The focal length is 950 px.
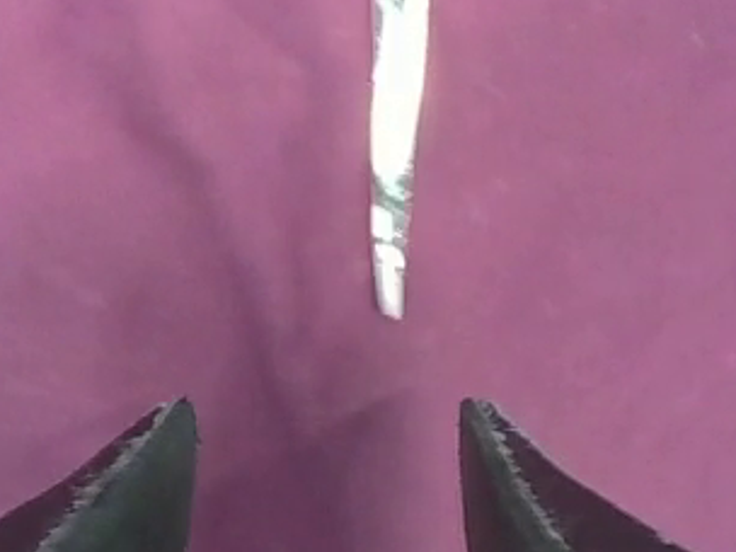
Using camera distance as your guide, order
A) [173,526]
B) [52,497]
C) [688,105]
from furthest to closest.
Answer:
[688,105], [173,526], [52,497]

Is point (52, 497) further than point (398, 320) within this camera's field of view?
No

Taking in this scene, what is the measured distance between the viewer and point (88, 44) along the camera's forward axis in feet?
0.52

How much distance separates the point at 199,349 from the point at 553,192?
0.07 meters

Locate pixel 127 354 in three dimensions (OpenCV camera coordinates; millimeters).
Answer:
(-42, 14, 164)

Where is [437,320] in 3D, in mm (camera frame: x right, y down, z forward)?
(13, 8, 175)

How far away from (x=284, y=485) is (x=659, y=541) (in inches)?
3.66

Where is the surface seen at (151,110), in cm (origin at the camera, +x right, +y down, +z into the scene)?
(-3.7, -2.8, 16.1)

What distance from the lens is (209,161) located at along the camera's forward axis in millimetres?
164

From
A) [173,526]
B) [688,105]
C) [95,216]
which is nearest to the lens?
[173,526]

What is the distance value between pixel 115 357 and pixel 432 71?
0.08 metres

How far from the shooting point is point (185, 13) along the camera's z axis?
16.1 centimetres

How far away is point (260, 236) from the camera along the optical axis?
0.17 m

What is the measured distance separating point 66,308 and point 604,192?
10.1 cm

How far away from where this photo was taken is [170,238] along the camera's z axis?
0.16 m

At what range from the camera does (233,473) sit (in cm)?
17.0

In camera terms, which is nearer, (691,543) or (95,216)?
(95,216)

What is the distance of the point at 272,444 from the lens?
17.0 cm

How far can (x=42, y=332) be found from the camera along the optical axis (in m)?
0.16

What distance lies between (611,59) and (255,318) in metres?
0.08

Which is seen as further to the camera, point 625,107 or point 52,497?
point 625,107

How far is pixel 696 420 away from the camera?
0.19 m

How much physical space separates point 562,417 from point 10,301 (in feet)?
0.34
